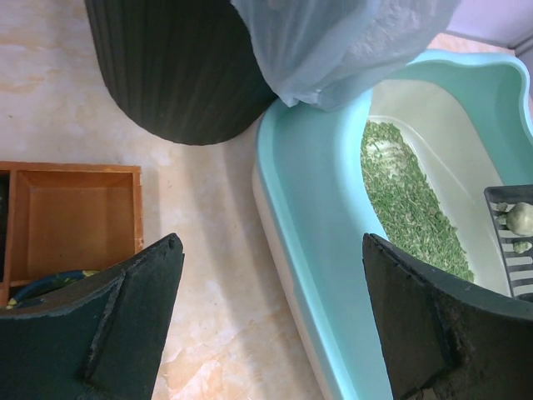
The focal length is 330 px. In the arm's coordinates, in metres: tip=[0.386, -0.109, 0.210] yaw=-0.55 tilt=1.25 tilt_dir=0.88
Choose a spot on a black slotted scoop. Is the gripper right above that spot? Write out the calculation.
Black slotted scoop: at (519, 264)
Going straight down, the gripper lands at: (198, 283)
Error right in the picture ~ 0.217 m
Error up in the picture ~ 0.008 m
Picture right, in the arm's axes = (cos(yaw), sin(yaw)) = (cos(-0.55), sin(-0.55)) = (0.853, -0.523)
Picture up, in the arm's axes = (-sin(yaw), cos(yaw)) = (0.523, 0.853)
Move = error right * picture right + error up * picture up = 0.217 * (0.853, -0.523) + 0.008 * (0.523, 0.853) = (0.189, -0.107) m
Target = tip + move = (0.386, -0.109) + (0.189, -0.107) = (0.575, -0.216) m
Length of the move = sqrt(0.189**2 + (-0.107)**2) = 0.217 m
Lined up (within 0.02 m)? 0.217 >= 0.02, so no
